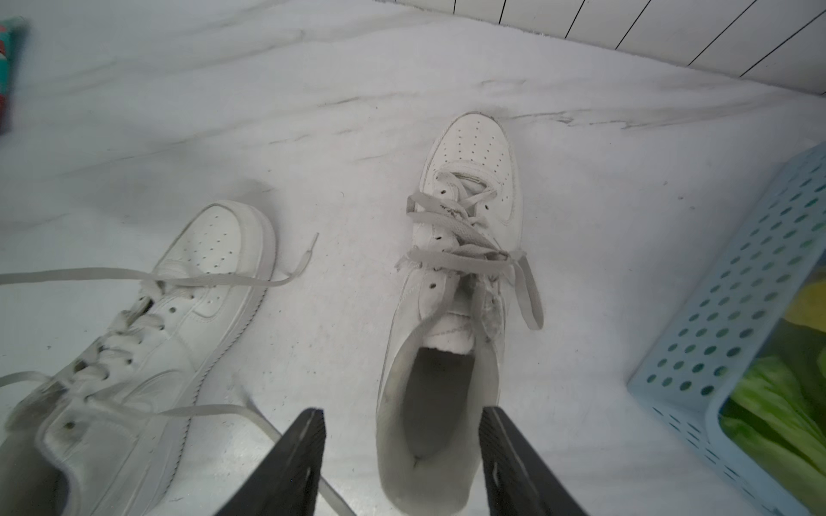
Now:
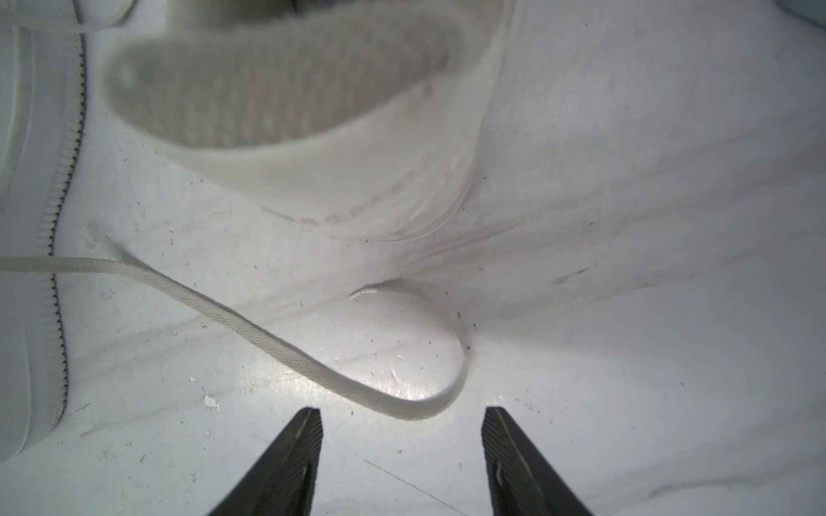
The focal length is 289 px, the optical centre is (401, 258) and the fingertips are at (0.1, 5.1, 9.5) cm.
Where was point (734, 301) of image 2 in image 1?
out of view
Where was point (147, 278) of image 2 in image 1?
[259, 422]
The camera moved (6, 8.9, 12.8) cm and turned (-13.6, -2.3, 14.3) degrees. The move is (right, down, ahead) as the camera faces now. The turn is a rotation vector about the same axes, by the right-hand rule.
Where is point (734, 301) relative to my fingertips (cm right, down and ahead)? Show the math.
In image 1: out of view, so can't triangulate
Depth by eye ~ 12.8 cm
Right of the camera ~ 14.9 cm
Down from the camera ~ 1.8 cm
From the fingertips = (right, down, depth) - fingertips = (14.9, 1.8, 12.8) - (0.1, 5.1, 9.5) = (14.8, -3.3, 3.3) cm
Would closing now pinch that exact spot? no
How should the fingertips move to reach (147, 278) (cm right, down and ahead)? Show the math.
In image 1: (259, 422)
Lens distortion: small
With the camera's turn undone = (259, 422) rotated by (13.6, 2.3, -14.3) degrees = (318, 364)
Shift in x = 318 - 147 = 171 px
Pixels from centre = 318 - 401 = -83 px
Depth = (focal length * move right - pixels from centre * move ahead) / shift = (289 * 6 - (-83) * 12.8) / 171 = (1734 - (-1062.4)) / 171 = 2796.4 / 171 = 16.4 cm
Right of the camera = (x - centre x) * depth / focal length = (147 - 401) * 16.4 / 289 = -14.4 cm
Down from the camera = (y - centre y) * depth / focal length = (278 - 258) * 16.4 / 289 = 1.1 cm
From the fingertips = (right, down, depth) - fingertips = (-14.4, 1.1, 16.4) - (0.1, 5.1, 9.5) = (-14.5, -4.0, 6.9) cm
Would closing now pinch that exact spot? no
